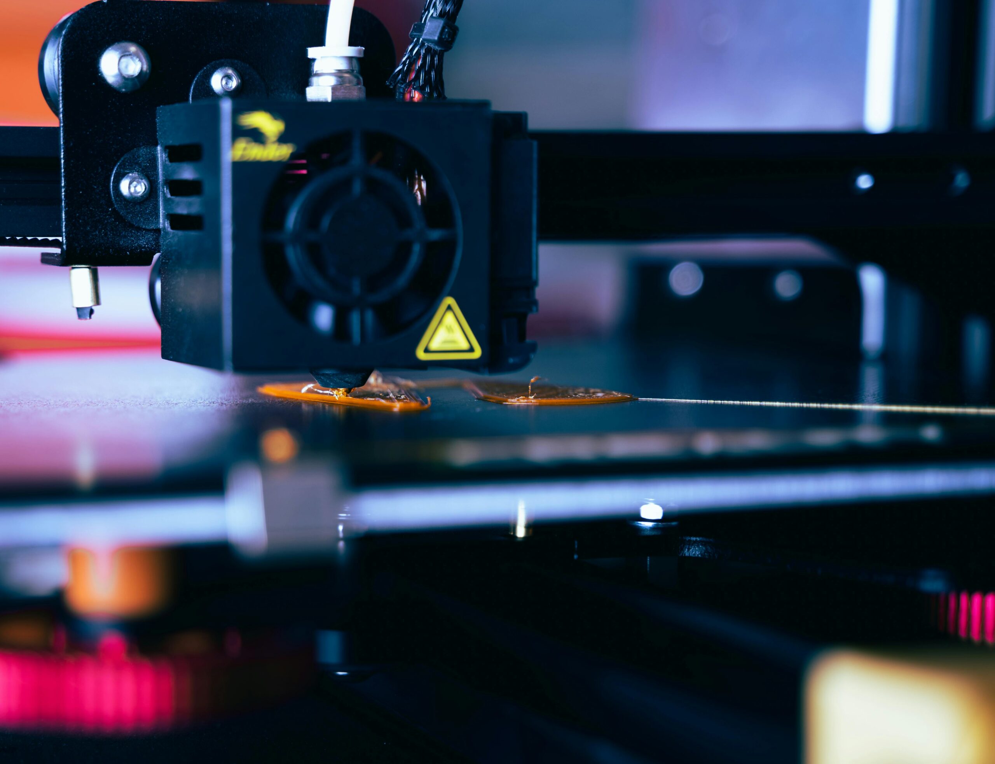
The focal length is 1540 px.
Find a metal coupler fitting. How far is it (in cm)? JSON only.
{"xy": [336, 74], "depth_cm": 27.9}
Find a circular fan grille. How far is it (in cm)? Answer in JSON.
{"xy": [361, 236], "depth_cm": 26.1}
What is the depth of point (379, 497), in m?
0.229
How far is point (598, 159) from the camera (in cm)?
38.6
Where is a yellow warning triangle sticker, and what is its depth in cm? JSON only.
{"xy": [448, 336], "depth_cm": 27.1}
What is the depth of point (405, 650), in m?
0.300
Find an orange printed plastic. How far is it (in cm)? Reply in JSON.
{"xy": [356, 396], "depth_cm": 30.6}
